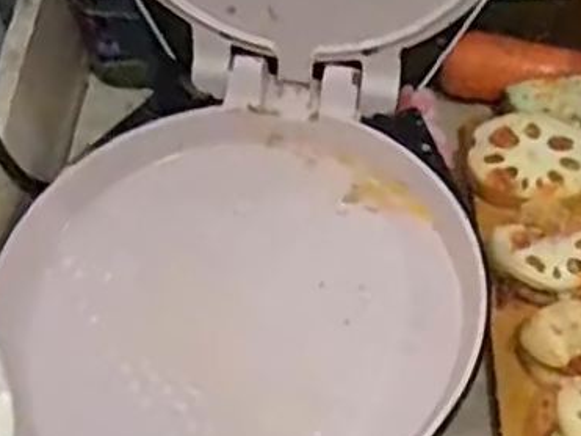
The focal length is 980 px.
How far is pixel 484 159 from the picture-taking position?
61.8cm

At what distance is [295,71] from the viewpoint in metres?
0.639

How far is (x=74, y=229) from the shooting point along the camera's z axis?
23.75 inches

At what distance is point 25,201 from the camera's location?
602mm

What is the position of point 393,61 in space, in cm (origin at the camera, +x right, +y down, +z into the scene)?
(6.7, -10.1, 62.5)

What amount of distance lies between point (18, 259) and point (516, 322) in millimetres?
292

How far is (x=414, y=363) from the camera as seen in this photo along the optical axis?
1.771 ft

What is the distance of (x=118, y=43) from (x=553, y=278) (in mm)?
341

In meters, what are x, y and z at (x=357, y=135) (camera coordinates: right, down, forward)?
(0.043, -0.053, 0.626)

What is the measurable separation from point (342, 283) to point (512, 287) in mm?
105

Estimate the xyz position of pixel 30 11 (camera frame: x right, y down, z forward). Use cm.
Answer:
(-16.4, -13.2, 64.3)

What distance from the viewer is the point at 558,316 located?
1.771 ft

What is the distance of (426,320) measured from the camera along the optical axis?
55.4cm

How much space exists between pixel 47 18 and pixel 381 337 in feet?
1.011

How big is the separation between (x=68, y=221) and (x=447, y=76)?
0.269m

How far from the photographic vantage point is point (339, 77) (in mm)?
633

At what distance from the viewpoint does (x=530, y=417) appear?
53.1 centimetres
